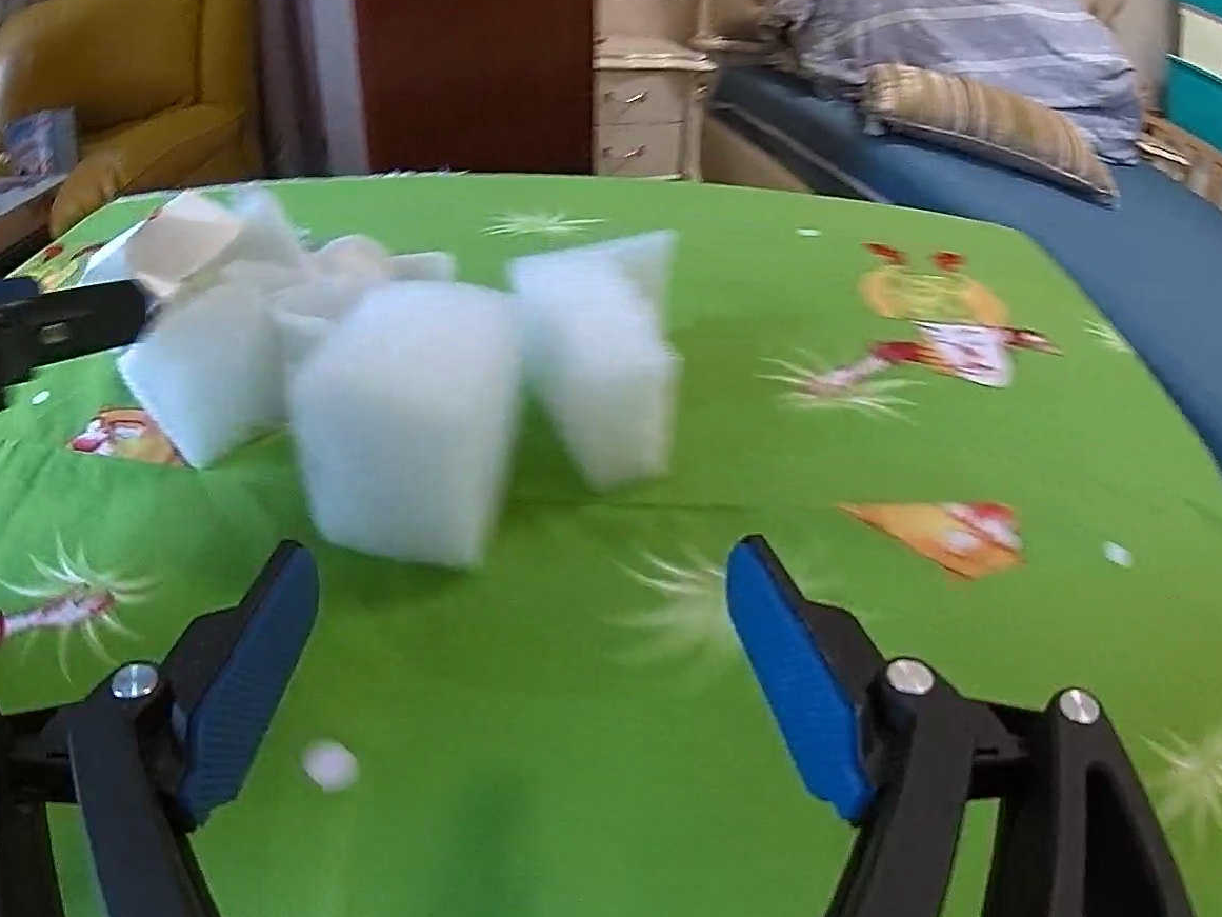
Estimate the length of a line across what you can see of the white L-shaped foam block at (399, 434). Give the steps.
Physical size ~ 8.5 cm
Opposite edges: (383, 556), (421, 282)
Size in pixels = sqrt((421 - 383)**2 + (556 - 282)**2) = 277 px
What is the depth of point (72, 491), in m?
0.220
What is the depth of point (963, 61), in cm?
120.4
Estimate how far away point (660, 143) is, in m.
1.593
